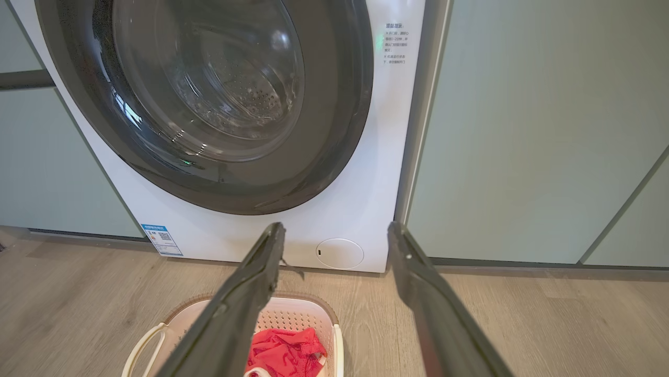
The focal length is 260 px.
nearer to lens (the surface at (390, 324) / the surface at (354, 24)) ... The surface at (354, 24).
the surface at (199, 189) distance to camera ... 480 millimeters.
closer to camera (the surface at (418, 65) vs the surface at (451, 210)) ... The surface at (418, 65).
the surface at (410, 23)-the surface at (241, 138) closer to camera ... The surface at (410, 23).
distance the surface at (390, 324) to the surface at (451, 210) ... 279 millimeters.
